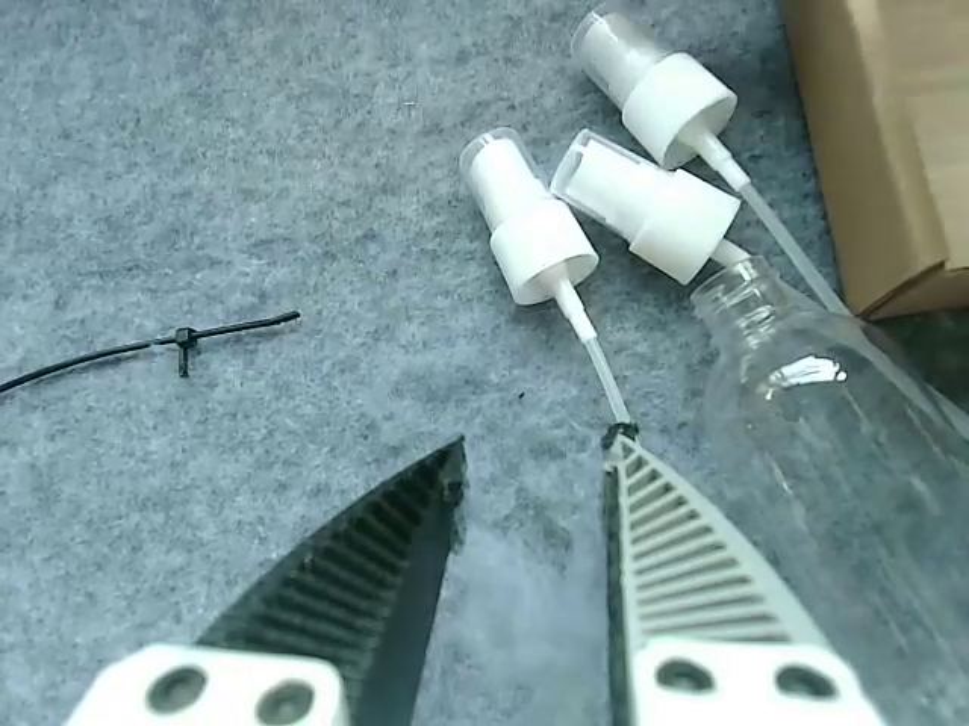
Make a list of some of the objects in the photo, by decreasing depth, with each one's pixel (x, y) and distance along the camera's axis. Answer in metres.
1. black cable tie: [185, 338], 0.195 m
2. white spray nozzle: [535, 235], 0.164 m
3. white spray nozzle: [660, 94], 0.162 m
4. white spray nozzle: [677, 221], 0.156 m
5. cardboard box: [883, 85], 0.132 m

